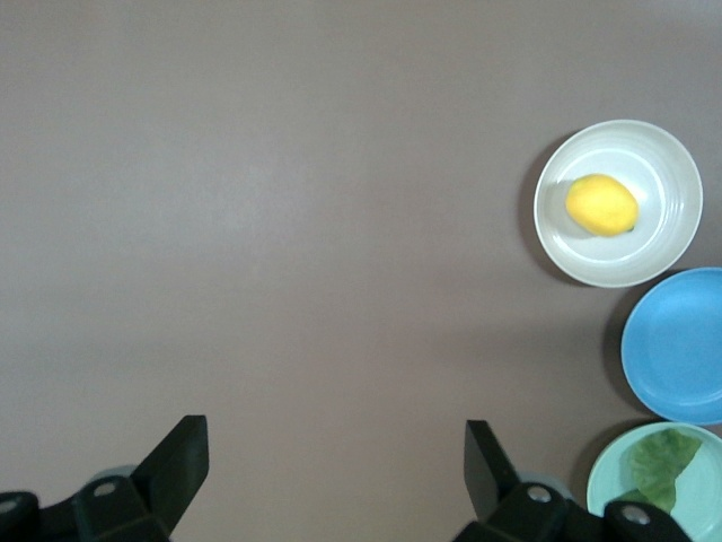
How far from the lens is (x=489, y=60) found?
530 millimetres

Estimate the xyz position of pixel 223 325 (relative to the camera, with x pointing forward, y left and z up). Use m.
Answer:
(0.579, 0.186, -0.066)

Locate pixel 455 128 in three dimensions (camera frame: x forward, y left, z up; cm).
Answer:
(54.0, -11.2, 18.3)

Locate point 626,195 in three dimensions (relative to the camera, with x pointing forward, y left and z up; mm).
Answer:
(478, -289, 88)

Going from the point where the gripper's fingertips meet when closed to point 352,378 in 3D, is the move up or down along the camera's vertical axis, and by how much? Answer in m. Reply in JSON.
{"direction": "down", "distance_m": 0.074}

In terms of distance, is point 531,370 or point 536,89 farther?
point 531,370

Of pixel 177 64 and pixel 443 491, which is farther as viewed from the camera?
pixel 443 491

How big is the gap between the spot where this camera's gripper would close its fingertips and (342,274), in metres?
0.406

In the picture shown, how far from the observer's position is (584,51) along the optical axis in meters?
0.525

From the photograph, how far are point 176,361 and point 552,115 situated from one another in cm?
57.8

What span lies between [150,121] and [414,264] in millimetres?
383

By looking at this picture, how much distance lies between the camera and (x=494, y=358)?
0.568m

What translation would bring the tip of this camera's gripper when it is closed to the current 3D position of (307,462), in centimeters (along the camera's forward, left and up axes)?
(42.9, 6.7, -19.1)

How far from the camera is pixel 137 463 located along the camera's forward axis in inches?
23.75

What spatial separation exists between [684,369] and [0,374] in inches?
35.75

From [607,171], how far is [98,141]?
0.641 meters

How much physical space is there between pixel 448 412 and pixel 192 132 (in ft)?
1.613

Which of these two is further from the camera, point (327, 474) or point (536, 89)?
point (327, 474)

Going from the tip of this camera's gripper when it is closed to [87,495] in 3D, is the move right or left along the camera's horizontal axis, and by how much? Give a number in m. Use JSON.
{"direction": "left", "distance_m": 0.055}

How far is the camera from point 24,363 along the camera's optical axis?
59.4 centimetres

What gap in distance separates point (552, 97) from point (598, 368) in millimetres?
348

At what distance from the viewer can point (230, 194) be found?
560mm

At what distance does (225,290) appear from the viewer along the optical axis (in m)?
0.574

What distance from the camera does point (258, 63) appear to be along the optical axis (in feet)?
1.777

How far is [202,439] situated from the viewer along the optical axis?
14.7 centimetres
